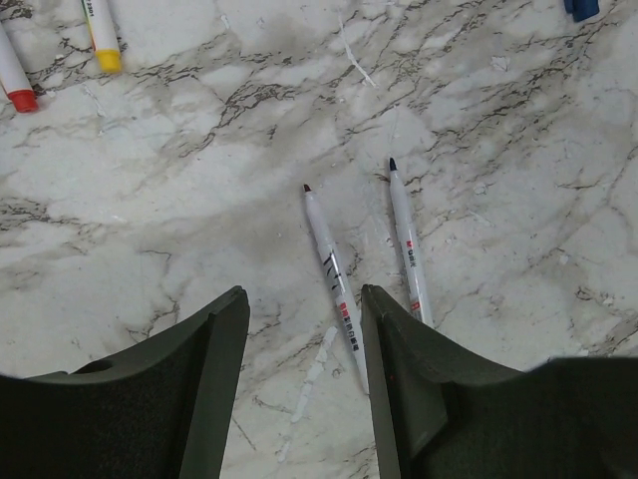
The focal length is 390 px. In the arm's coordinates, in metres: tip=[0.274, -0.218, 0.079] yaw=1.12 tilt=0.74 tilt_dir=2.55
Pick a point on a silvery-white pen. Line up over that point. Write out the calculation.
Silvery-white pen: pixel (335, 273)
Where the gripper would land: (292, 261)
Offset right in the image ≈ 0.023 m
Offset up in the image ≈ -0.007 m
Image right, in the arm's axes = (cos(yaw), sin(yaw)) = (cos(1.12), sin(1.12)) = (0.436, 0.900)
Image up, in the arm's axes = (-sin(yaw), cos(yaw)) = (-0.900, 0.436)
Move = offset right × image right + offset up × image up = 0.023 × (0.436, 0.900) + (-0.007) × (-0.900, 0.436) = (0.016, 0.018) m
Goal = tip + move = (0.274, -0.218) + (0.016, 0.018) = (0.290, -0.200) m
Distance to move = √(0.016² + 0.018²) = 0.024 m
Lined up before moving (within 0.02 m)? 0.024 ≥ 0.02, so no
